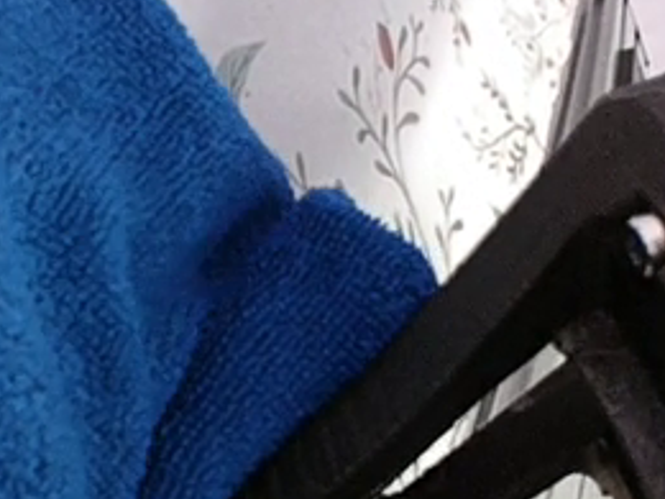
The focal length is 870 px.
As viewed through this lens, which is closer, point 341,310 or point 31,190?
point 31,190

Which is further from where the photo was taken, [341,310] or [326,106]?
[326,106]

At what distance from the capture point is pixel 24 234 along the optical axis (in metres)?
0.078

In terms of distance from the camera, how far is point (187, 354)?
0.324 feet

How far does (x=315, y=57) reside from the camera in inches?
6.33

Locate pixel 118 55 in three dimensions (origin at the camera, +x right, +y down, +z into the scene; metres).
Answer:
(-0.022, -0.021, 0.090)

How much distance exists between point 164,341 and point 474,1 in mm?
195

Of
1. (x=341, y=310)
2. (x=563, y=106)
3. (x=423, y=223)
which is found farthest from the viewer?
(x=563, y=106)

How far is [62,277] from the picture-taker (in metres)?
0.081

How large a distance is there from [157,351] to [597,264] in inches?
2.02

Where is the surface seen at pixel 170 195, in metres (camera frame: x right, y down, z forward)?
(-0.018, -0.006, 0.095)

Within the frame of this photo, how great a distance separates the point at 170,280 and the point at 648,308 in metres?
0.054

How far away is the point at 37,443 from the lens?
71mm

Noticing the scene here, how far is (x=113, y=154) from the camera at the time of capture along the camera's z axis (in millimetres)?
89

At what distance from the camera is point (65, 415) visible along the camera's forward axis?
0.077 m

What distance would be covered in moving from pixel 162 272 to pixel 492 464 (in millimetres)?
53

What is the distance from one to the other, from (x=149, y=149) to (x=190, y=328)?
0.070 feet

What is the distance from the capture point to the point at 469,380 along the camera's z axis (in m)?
0.098

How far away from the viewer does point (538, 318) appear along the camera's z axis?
0.099 metres

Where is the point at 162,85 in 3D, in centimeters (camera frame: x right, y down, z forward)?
(-1.8, -1.8, 9.4)

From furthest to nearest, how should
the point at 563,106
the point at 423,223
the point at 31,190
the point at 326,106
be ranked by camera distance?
1. the point at 563,106
2. the point at 423,223
3. the point at 326,106
4. the point at 31,190
